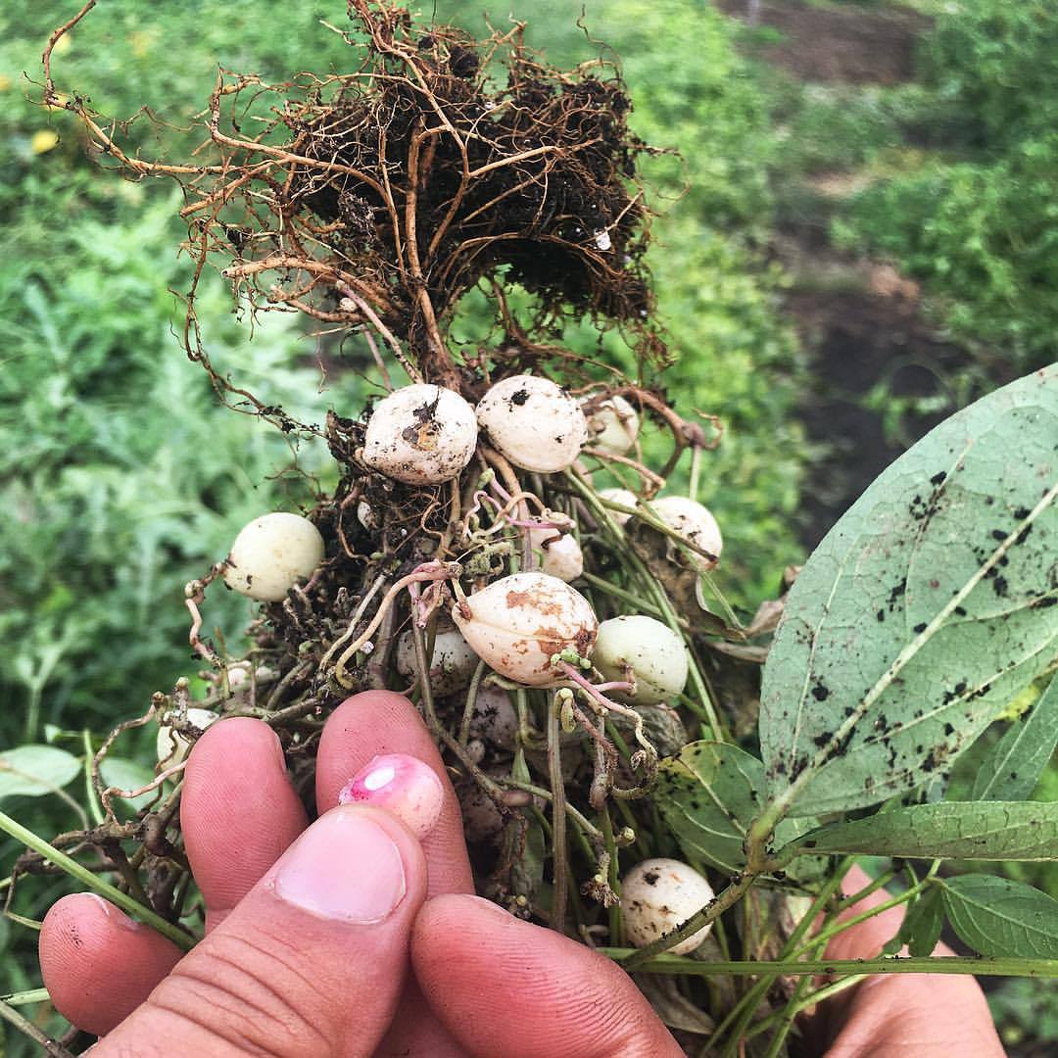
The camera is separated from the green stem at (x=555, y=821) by 21 cm.
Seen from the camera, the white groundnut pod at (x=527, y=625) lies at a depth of 21 cm.
